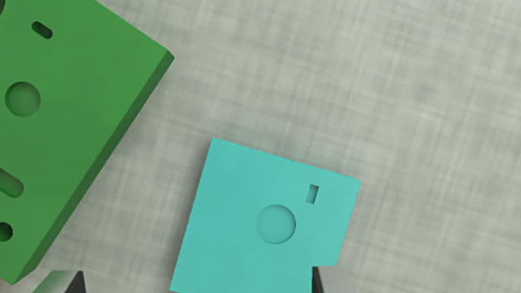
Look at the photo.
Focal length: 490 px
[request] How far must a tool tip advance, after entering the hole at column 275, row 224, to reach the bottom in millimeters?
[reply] 3
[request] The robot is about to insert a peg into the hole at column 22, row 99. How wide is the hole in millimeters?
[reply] 19
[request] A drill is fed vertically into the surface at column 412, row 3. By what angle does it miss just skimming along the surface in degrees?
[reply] 90
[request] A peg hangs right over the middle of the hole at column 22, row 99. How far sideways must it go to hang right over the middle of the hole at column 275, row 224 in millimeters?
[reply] 158
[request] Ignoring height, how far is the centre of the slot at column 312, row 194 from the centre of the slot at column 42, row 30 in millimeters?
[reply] 177
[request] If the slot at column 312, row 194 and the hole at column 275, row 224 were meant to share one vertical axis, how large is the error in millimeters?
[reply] 28
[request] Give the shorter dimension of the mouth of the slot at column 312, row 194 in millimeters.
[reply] 5
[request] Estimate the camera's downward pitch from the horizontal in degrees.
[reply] 86
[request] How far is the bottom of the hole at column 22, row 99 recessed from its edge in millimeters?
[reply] 6
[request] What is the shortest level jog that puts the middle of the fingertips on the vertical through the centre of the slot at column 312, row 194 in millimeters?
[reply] 58
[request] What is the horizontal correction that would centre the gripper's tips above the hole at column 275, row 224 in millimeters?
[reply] 36
